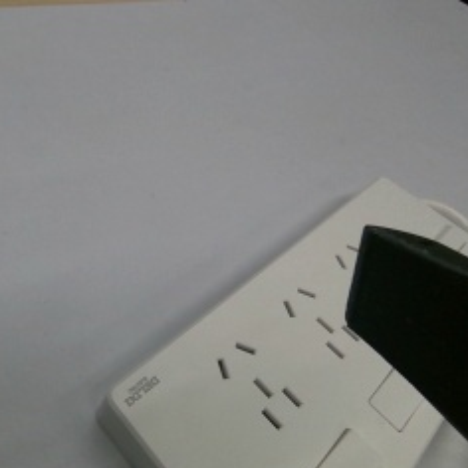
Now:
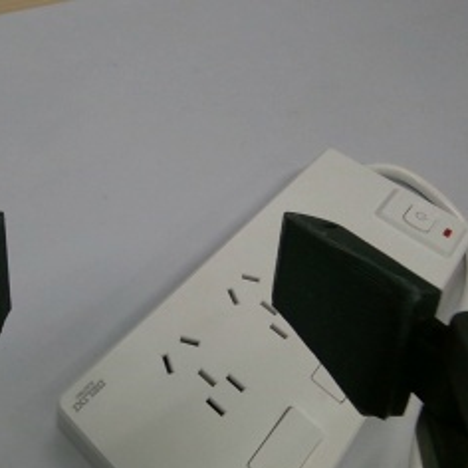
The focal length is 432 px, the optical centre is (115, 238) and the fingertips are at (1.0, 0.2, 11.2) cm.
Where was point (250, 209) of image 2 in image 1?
[298, 228]
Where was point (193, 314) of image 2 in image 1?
[248, 321]
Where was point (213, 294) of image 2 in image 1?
[268, 304]
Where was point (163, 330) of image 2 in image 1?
[218, 334]
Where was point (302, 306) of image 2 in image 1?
[394, 331]
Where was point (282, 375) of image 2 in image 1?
[339, 395]
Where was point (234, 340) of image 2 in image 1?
[291, 353]
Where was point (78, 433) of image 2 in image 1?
[128, 428]
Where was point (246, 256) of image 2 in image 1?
[302, 271]
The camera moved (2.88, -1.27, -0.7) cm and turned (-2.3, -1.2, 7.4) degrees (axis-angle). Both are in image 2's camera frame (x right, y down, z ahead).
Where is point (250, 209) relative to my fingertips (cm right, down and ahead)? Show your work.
Match in image 1: (298, 228)
Lens distortion: small
Without the rotation = (298, 228) rotated by (2.3, 1.2, -7.4) degrees = (305, 186)
Shift in x = 305 − 250 = 55 px
Pixels from centre = 305 − 115 = 190 px
Depth = (focal length × move right − pixels from centre × move ahead) / shift = (432 × 2.88 − 190 × (-0.7)) / 55 = (1244.16 − (-133)) / 55 = 1377.16 / 55 = 25.0 cm
Right of the camera = (x − centre x) × depth / focal length = (250 − 115) × 25.0 / 432 = 7.8 cm
Down from the camera = (y − centre y) × depth / focal length = (209 − 238) × 25.0 / 432 = -1.7 cm
Offset = (right, down, depth) − fingertips = (7.8, -1.7, 25.0) − (1.0, 0.2, 11.2) = (6.8, -1.9, 13.8) cm
Between the fingers? no
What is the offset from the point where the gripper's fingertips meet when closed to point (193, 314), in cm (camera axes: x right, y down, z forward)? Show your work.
Match in image 1: (248, 321)
Lens distortion: small
Without the rotation = (248, 321) rotated by (2.3, 1.2, -7.4) degrees = (266, 285)
Shift in x = 266 − 193 = 73 px
Pixels from centre = 266 − 115 = 151 px
Depth = (focal length × move right − pixels from centre × move ahead) / shift = (432 × 2.88 − 151 × (-0.7)) / 73 = (1244.16 − (-105.7)) / 73 = 1349.86 / 73 = 18.5 cm
Right of the camera = (x − centre x) × depth / focal length = (193 − 115) × 18.5 / 432 = 3.3 cm
Down from the camera = (y − centre y) × depth / focal length = (314 − 238) × 18.5 / 432 = 3.3 cm
Offset = (right, down, depth) − fingertips = (3.3, 3.3, 18.5) − (1.0, 0.2, 11.2) = (2.3, 3.1, 7.3) cm
Between the fingers? no
